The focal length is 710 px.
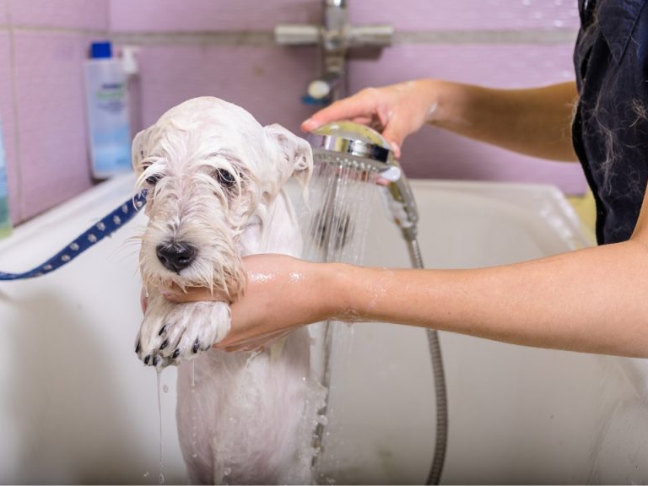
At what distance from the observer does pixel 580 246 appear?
114 centimetres

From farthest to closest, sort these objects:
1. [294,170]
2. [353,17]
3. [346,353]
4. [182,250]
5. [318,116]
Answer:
[353,17], [346,353], [318,116], [294,170], [182,250]

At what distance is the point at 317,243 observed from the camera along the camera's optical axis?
0.86 meters

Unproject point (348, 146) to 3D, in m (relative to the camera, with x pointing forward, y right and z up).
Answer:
(0.80, 0.03, 0.11)

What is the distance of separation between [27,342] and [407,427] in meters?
0.71

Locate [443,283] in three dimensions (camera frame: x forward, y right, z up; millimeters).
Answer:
(648, 109, -37)

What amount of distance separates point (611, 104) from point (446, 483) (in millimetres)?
690

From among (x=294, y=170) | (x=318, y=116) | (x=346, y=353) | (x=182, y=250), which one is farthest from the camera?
(x=346, y=353)

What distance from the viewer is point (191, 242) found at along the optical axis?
57cm

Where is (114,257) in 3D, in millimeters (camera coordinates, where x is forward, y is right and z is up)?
(1014, -298, -21)

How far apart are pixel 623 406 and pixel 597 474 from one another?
0.09m

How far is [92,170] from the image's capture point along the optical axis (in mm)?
1437

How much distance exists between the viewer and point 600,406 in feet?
2.79

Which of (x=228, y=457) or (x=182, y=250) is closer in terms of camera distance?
(x=182, y=250)

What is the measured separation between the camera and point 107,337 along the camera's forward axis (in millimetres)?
1034

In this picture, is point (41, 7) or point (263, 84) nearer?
point (41, 7)

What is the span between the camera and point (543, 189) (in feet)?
4.85

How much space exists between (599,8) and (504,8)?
2.09 ft

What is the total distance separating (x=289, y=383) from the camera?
82 cm

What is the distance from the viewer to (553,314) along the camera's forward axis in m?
0.62

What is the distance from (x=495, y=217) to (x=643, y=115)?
1.98 feet

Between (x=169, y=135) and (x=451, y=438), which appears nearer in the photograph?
(x=169, y=135)

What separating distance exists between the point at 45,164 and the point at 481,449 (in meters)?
0.92
